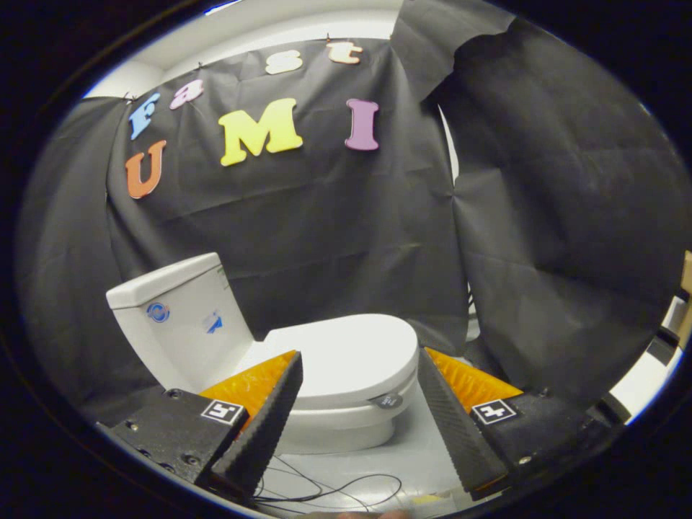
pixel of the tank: (177, 324)
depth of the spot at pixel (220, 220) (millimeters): 919
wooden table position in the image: No wooden table in view
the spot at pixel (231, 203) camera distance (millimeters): 904
